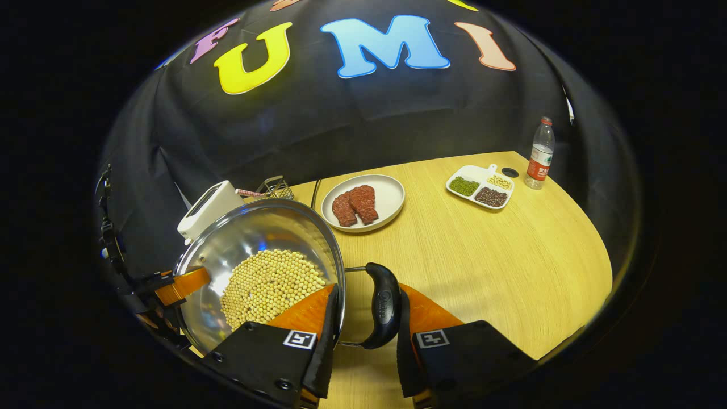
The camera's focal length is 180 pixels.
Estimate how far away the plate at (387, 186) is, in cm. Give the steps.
Actual span ≈ 20.1 cm
Opposite edges: (321, 203), (402, 203)
Span in pixels = 402 − 321 = 81 px
Depth = focal length × actual span ÷ span in pixels = 180 × 20.1 ÷ 81 = 44.7 cm
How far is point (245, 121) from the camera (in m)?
0.483
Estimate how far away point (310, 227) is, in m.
0.185
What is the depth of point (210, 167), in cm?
54.7
